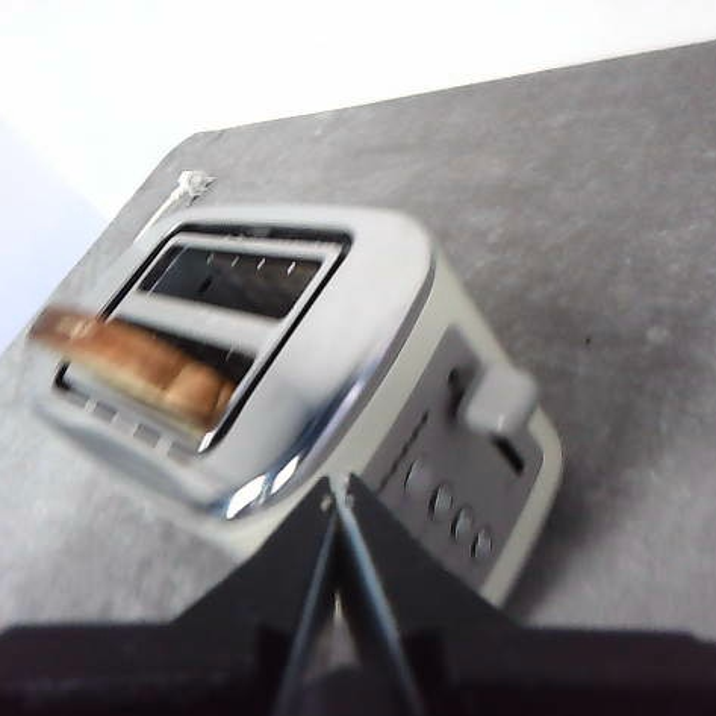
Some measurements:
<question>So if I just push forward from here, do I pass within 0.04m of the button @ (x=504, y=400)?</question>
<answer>no</answer>
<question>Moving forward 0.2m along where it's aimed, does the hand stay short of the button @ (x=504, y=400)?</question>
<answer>no</answer>
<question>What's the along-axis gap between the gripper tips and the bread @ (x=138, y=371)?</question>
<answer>approx. 0.160m</answer>
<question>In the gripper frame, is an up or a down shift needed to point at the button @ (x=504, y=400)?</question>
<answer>down</answer>
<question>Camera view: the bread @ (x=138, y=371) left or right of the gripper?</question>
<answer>left</answer>
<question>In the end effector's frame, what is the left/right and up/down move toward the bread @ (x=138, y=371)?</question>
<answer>left 0.084m / down 0.035m</answer>
